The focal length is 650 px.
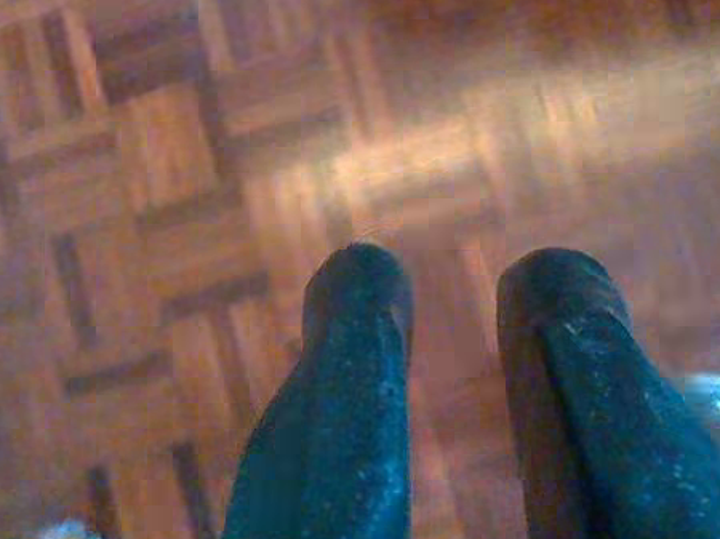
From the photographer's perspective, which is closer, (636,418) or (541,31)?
(636,418)

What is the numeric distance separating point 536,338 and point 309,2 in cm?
69.4

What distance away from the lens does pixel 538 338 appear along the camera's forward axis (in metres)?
0.07

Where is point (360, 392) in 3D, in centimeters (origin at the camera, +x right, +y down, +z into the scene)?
(0.0, 1.2, 6.2)

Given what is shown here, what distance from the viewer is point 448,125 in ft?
2.19

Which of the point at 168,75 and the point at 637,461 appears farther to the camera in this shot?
the point at 168,75

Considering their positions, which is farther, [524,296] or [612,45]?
[612,45]

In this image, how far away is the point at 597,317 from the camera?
0.242 feet

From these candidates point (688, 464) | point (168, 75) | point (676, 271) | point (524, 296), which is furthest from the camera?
point (168, 75)

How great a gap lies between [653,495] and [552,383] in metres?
0.02

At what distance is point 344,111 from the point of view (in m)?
0.69

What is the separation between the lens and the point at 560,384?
66mm

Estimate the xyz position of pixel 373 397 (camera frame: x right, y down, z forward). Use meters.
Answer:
(0.001, 0.012, 0.062)

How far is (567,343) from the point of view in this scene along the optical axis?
7.0 cm

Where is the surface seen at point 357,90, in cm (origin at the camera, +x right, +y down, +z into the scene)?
(-0.3, -19.1, 68.5)

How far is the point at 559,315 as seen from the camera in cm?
7.5

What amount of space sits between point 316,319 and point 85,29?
77.2 centimetres

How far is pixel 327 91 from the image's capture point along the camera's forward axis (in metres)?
0.69

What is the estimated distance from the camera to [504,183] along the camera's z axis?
65.8cm

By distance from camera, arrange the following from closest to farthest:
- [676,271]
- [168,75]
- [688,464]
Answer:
[688,464] < [676,271] < [168,75]

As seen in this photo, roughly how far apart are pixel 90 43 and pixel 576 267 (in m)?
0.77

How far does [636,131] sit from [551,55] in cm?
11.9

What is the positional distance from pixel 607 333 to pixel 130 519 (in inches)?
28.57
